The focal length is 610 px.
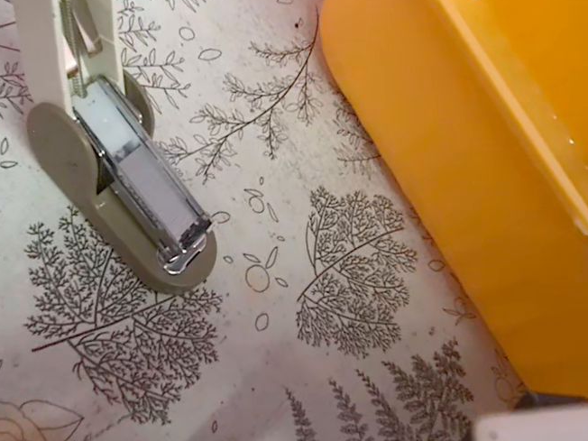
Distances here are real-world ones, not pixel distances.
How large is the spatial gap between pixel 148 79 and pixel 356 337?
11.2 cm

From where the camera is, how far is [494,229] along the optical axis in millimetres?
227

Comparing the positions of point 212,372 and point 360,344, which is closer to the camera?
point 212,372

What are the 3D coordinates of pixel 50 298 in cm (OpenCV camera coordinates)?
(-6.8, 2.0, 16.0)

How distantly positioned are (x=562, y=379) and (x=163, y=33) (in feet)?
0.617

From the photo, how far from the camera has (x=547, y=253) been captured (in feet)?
0.703

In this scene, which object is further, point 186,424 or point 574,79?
point 574,79

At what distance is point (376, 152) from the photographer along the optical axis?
10.27 inches

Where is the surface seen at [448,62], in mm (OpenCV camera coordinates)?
(51, -50, 211)

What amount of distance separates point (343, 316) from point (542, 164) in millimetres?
80

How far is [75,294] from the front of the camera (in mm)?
165

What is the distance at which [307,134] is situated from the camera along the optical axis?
241 mm

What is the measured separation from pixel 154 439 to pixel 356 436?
7.1cm

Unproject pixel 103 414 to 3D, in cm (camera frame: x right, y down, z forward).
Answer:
(-5.2, 4.8, 15.8)

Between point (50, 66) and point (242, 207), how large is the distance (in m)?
0.082

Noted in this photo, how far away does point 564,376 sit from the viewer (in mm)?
233

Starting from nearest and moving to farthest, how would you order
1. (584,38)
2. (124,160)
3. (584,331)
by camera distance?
1. (124,160)
2. (584,331)
3. (584,38)

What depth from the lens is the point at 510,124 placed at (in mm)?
202

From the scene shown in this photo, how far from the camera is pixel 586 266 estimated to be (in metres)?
0.206

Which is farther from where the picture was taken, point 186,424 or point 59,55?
point 186,424

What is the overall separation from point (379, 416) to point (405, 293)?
0.048 m

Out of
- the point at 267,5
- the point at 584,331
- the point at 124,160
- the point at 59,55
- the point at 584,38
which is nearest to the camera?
the point at 59,55

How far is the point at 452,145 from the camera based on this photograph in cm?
22.5
